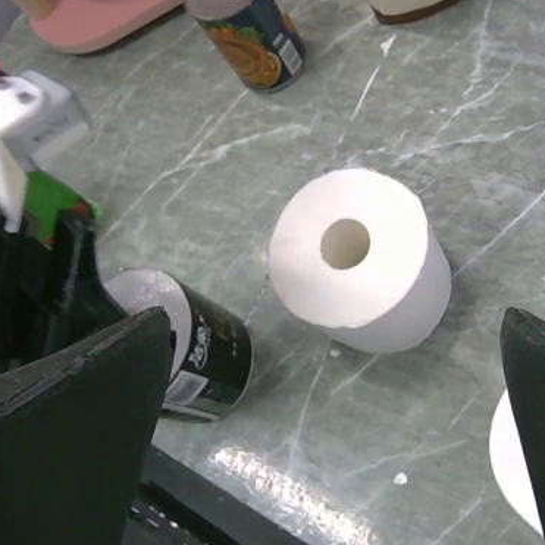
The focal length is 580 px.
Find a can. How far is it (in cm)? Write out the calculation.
Location: (231, 3)
Edges: (215, 44), (276, 3)
Span in pixels = sqrt((276 - 215)^2 + (44 - 3)^2) = 73 px
Actual span: about 6.4 cm
Distance = focal length * actual span / span in pixels = 580 * 6.4 / 73 = 50.8 cm
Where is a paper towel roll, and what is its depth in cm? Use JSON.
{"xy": [359, 265], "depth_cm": 37.2}
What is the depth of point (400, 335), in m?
0.408
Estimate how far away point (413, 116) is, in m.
0.517
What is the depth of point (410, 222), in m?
0.371
